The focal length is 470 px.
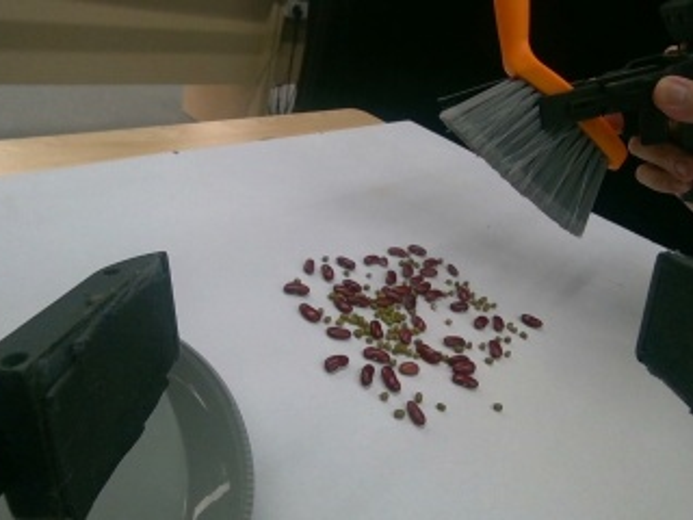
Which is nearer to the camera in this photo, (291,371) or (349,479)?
(349,479)

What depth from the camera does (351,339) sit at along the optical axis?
0.295 meters

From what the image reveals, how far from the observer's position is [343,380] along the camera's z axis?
10.44 inches

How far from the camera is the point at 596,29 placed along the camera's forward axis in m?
0.827

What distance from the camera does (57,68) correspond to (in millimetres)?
1364

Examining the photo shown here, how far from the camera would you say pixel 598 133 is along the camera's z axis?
34.0 centimetres

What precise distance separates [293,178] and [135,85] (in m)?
1.347

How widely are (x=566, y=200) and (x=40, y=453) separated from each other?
1.204 feet

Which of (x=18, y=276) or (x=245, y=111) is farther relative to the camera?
(x=245, y=111)

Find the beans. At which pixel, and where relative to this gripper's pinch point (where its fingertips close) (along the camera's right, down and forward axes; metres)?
[401,319], offset (0.025, 0.039, 0.210)

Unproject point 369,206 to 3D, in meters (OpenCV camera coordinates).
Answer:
(0.022, -0.051, 0.453)

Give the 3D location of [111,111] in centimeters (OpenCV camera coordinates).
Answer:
(-76.7, -48.5, 154.7)

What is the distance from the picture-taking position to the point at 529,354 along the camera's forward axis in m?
0.323

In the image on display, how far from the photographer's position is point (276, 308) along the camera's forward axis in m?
0.301

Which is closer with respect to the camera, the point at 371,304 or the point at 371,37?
the point at 371,304

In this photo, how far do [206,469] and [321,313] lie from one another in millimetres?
132

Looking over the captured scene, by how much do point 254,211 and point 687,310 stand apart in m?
0.345

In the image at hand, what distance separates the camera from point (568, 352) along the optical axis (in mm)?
337
